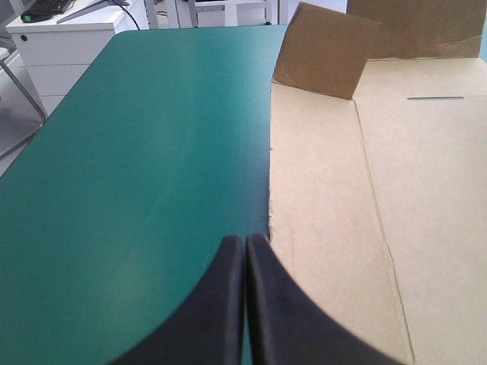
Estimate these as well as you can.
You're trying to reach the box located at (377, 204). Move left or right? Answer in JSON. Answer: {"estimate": "right"}
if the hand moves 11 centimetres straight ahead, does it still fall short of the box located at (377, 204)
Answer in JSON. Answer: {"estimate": true}
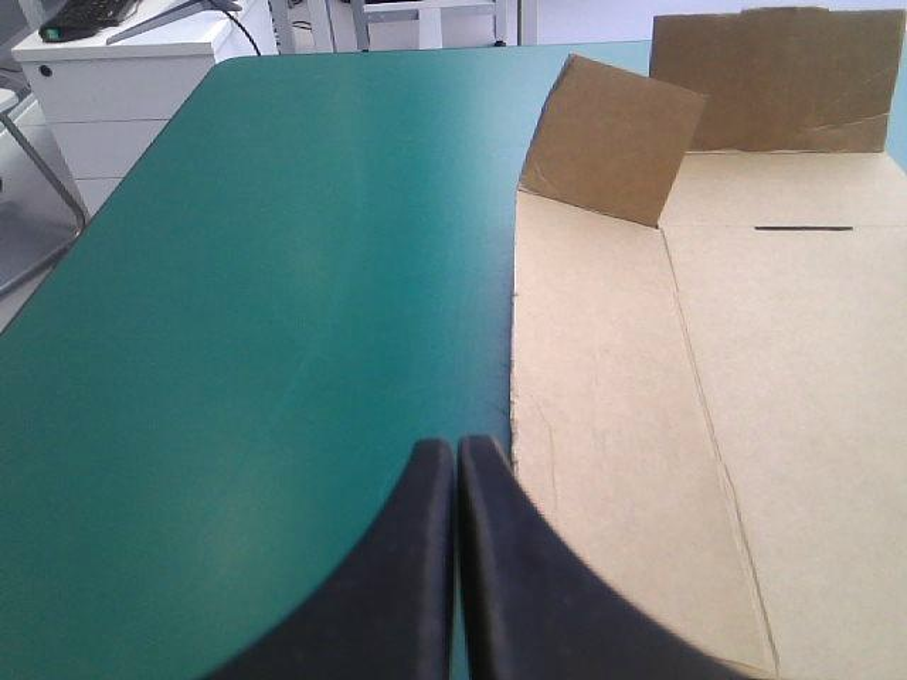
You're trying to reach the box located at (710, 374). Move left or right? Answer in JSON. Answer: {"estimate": "right"}
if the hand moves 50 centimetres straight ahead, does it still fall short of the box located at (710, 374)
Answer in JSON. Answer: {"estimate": false}
